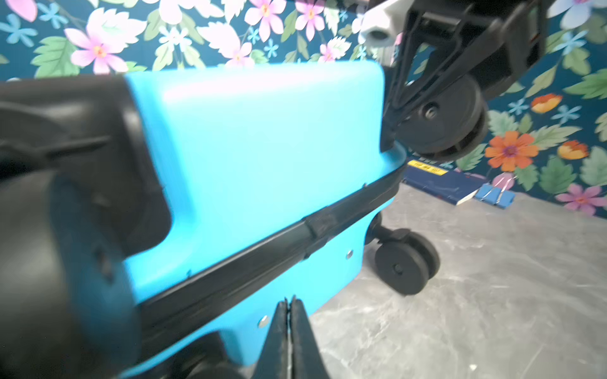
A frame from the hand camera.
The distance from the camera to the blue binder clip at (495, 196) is 43 centimeters.
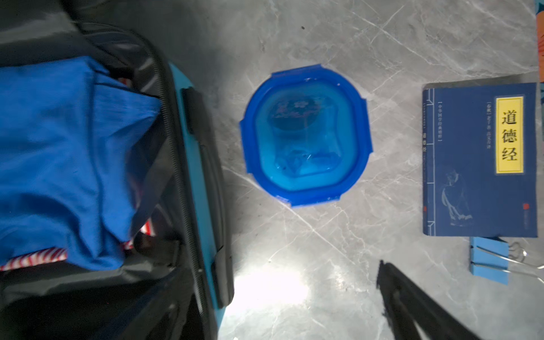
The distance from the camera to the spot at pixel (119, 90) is 21 centimeters.
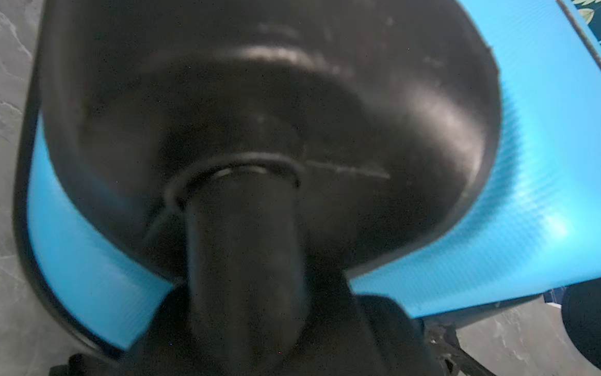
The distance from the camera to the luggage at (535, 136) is 8 centimeters.
